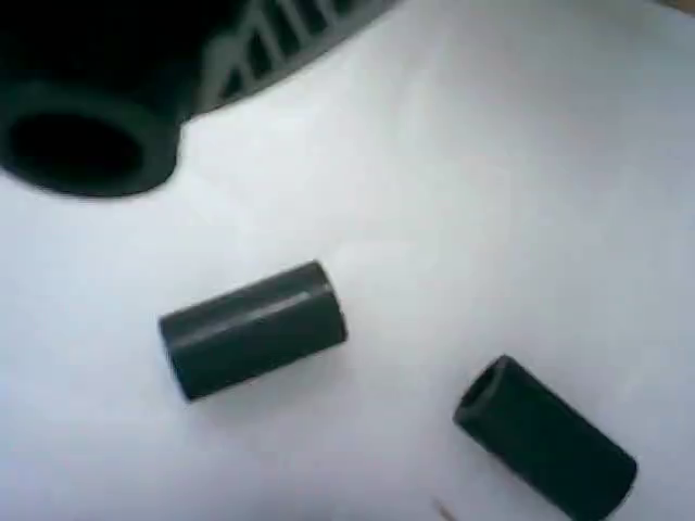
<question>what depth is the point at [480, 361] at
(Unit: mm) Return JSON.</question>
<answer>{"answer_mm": 259}</answer>
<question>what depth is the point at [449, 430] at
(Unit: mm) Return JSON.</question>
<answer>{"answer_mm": 259}</answer>
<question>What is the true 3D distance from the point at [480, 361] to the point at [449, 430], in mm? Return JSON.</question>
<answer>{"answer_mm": 39}</answer>
